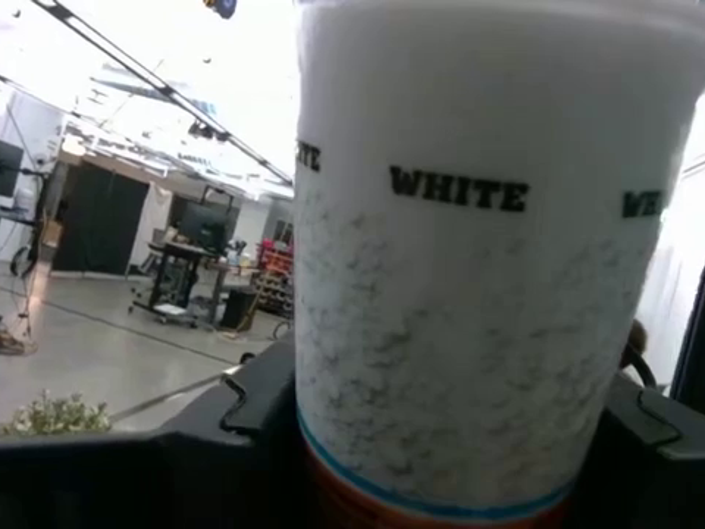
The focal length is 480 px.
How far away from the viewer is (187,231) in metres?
5.373

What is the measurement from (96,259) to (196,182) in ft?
4.260

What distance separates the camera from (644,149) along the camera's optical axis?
0.049m

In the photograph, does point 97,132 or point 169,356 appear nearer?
point 169,356

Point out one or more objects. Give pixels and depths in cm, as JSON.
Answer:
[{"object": "shared tube", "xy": [475, 265], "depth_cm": 5.2}]

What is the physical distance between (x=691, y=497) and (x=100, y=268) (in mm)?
5845

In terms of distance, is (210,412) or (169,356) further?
(169,356)

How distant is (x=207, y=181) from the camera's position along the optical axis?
17.464ft

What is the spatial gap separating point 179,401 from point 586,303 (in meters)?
3.714

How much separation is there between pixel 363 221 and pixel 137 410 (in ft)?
11.476

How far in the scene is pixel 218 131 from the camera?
16.675 feet

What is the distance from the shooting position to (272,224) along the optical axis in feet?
18.060

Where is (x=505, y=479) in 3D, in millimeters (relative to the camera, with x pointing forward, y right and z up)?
(61, 20, -28)

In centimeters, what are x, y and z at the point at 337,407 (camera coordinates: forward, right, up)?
(6.5, -0.2, -1.9)

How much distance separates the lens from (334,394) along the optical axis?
0.065 meters

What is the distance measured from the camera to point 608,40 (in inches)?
1.73

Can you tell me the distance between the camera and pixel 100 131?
4997 mm

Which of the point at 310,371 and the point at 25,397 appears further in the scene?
the point at 25,397
